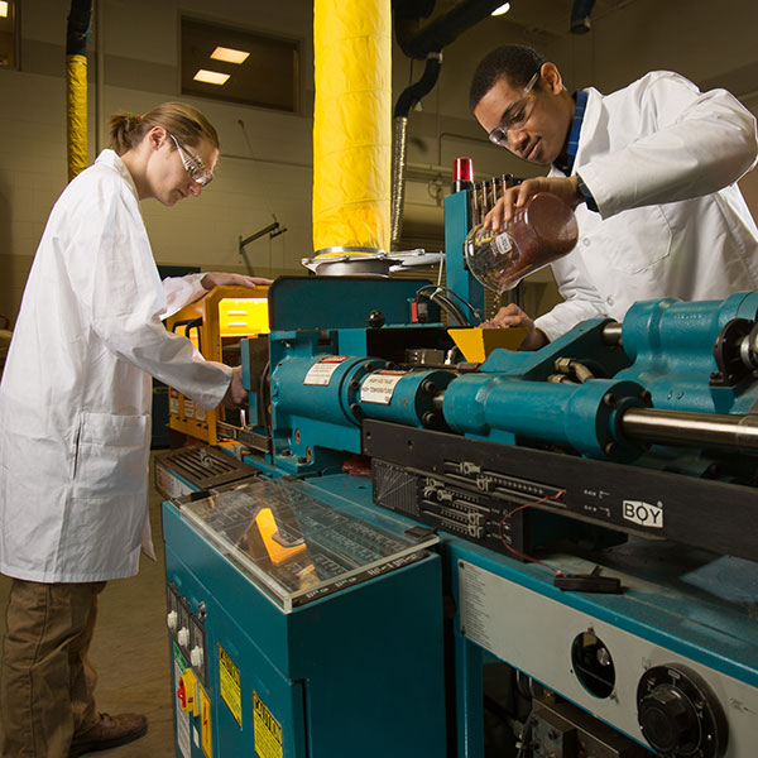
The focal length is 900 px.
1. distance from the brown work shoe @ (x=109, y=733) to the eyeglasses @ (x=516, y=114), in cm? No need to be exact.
165
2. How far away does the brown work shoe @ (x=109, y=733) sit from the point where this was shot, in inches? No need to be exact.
82
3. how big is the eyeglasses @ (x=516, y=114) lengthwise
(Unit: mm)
164
